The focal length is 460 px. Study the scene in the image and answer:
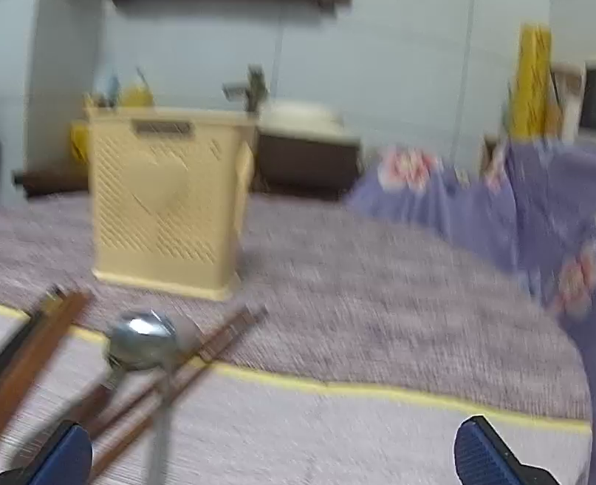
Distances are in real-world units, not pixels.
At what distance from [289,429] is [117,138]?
0.887 ft

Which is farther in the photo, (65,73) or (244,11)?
(244,11)

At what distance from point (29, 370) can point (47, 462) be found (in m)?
0.202

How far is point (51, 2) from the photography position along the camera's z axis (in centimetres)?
96.6

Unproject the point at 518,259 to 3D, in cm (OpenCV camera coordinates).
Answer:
(53.3, 3.1, 100.6)

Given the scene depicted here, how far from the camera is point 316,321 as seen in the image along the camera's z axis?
36.7cm

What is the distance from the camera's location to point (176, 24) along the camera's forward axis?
4.254 feet

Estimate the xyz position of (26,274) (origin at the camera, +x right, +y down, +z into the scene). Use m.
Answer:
(-0.262, 0.025, 0.384)

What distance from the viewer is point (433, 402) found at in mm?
267

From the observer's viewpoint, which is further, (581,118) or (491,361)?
(581,118)

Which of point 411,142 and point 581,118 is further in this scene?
point 411,142

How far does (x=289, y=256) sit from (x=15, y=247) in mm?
323

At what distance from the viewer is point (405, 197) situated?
93.6 centimetres

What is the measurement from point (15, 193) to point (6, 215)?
573mm

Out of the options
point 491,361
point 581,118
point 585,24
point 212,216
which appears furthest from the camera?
point 585,24

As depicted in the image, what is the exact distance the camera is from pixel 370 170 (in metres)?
1.012

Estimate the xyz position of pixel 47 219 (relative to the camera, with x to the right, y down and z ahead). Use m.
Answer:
(-0.346, -0.040, 0.565)

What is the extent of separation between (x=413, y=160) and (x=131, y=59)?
0.956 meters

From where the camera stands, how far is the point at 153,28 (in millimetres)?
1299

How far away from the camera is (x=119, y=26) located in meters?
1.291

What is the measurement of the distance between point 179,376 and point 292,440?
0.087 m

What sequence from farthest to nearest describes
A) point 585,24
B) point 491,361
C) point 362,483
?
point 585,24 > point 491,361 > point 362,483

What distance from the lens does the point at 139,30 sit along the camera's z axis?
1.299 m
